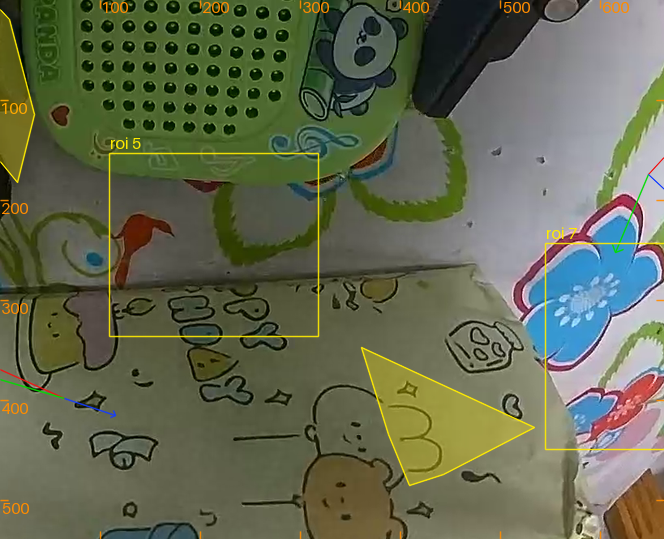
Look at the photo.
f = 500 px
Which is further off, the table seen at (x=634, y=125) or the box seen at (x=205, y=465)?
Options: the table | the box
the table

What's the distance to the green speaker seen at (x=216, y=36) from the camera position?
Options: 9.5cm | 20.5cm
9.5cm

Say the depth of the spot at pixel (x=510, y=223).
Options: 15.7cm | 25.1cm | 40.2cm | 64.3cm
15.7cm

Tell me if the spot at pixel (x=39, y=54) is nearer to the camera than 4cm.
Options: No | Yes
No

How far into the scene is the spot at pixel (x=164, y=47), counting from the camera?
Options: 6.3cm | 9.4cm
9.4cm

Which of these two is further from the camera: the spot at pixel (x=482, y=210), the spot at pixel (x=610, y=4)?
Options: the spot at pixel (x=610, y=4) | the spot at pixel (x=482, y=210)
the spot at pixel (x=482, y=210)

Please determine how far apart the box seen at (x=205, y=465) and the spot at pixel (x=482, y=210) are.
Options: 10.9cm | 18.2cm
10.9cm

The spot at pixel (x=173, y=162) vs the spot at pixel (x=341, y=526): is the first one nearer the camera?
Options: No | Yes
No

